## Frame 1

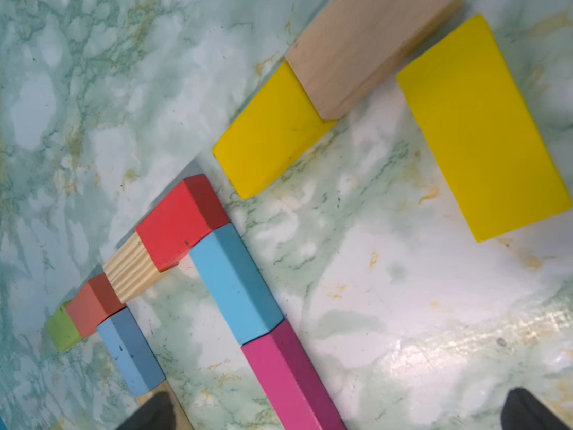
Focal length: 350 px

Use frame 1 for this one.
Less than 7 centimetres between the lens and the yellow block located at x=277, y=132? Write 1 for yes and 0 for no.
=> 0
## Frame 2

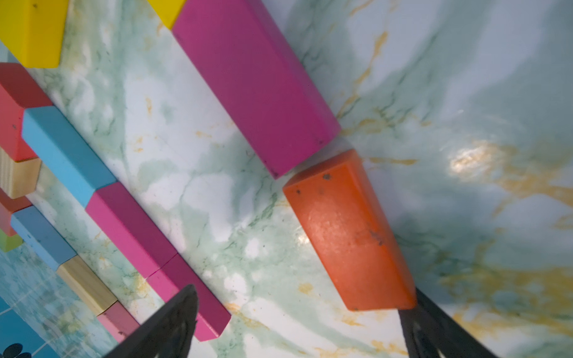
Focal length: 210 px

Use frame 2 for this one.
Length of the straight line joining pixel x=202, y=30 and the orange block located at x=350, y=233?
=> Approximately 8.1 centimetres.
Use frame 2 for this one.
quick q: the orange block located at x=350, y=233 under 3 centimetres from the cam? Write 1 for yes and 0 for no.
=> 0
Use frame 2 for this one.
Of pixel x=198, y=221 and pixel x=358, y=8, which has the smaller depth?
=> The nearer one is pixel x=358, y=8.
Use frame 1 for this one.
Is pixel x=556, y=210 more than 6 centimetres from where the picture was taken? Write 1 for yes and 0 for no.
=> 1
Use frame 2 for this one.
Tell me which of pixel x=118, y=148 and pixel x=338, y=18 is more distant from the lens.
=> Pixel x=118, y=148 is the more distant one.
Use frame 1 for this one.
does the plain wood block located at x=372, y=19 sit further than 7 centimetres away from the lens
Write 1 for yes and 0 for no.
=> 1
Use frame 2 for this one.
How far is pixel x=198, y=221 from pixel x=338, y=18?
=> The distance is about 11.9 centimetres.
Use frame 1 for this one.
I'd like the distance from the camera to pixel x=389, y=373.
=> 16.2 centimetres, roughly.
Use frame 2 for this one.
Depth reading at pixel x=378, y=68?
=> Pixel x=378, y=68 sits about 6.6 centimetres away.
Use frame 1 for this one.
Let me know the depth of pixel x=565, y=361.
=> Around 11.6 centimetres.
